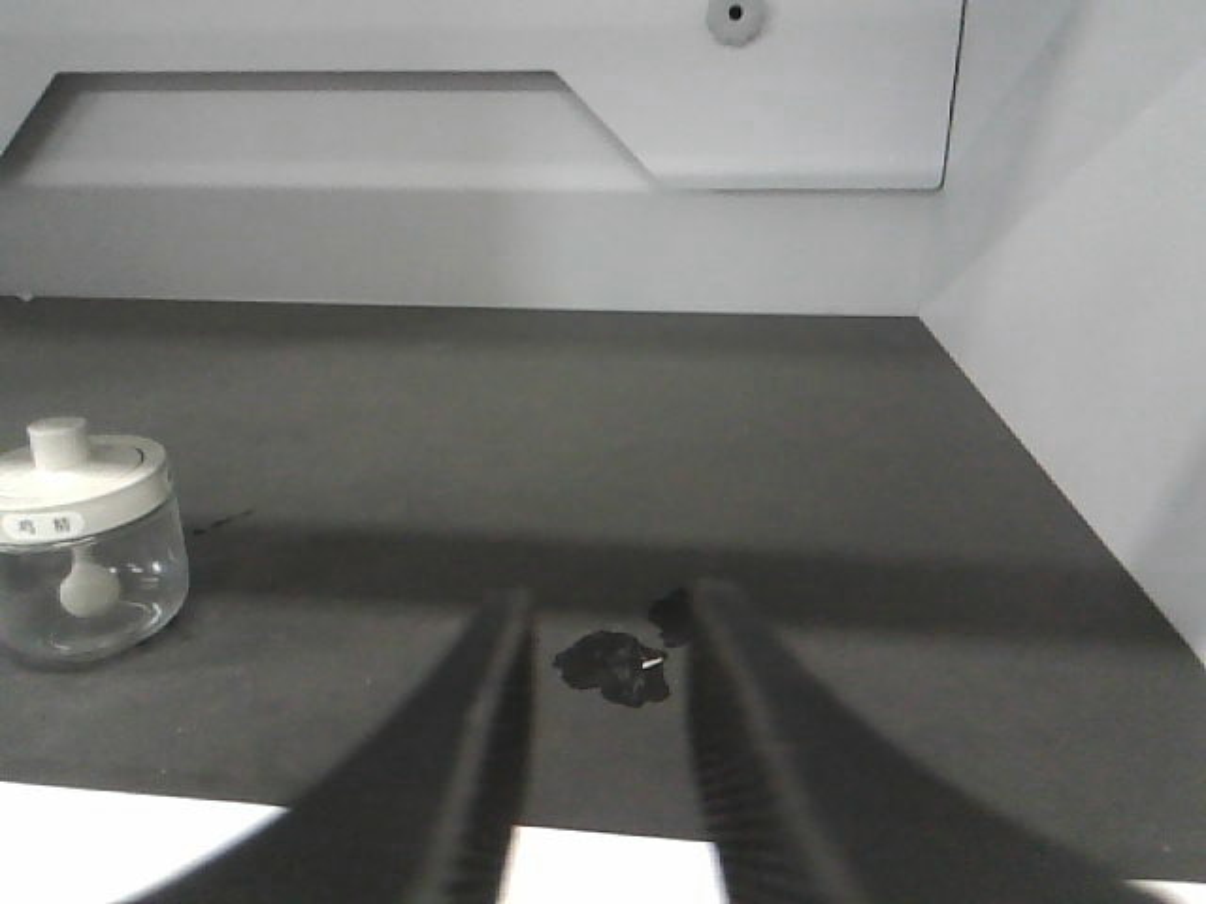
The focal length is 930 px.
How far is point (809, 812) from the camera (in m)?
0.069
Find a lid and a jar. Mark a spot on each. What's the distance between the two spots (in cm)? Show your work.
Lid: pixel (78, 484), depth ≈ 39.4 cm
Jar: pixel (95, 560), depth ≈ 39.4 cm
Offset across the image ≈ 3.3 cm
Depth offset = 39.4 - 39.4 = 0.0 cm
Distance = √(offset across the image² + depth offset²) = √(3.3² + 0.0²) = 3.3 cm
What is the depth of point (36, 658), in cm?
42.2
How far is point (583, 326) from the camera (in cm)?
92.3
